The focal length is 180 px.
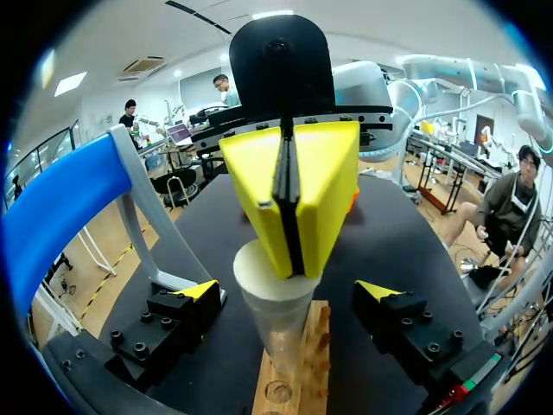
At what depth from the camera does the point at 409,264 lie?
0.955ft

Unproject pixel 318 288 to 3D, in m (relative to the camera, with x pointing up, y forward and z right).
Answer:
(-0.115, 0.273, 0.053)

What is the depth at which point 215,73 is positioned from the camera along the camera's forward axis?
395.9 centimetres

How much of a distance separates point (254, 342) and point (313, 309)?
0.308ft

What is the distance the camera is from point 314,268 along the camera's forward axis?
68mm

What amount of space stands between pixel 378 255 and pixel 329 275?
0.112 m

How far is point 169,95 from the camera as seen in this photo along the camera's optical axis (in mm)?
4071

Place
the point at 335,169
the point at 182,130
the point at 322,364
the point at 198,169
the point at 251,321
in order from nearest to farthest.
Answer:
1. the point at 335,169
2. the point at 322,364
3. the point at 251,321
4. the point at 182,130
5. the point at 198,169

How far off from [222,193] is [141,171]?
0.415 meters

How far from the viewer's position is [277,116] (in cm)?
10.8

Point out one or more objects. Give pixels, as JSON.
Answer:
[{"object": "test tube", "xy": [282, 338]}]

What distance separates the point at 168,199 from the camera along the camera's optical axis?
3.803ft

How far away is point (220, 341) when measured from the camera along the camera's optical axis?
0.651ft

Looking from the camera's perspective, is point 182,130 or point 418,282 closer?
point 418,282

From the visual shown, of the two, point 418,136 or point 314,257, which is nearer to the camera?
point 314,257

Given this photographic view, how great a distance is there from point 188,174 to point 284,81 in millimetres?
1181

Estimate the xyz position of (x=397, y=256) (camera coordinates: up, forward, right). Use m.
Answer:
(-0.081, 0.313, 0.224)

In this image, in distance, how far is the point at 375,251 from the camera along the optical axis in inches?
13.03
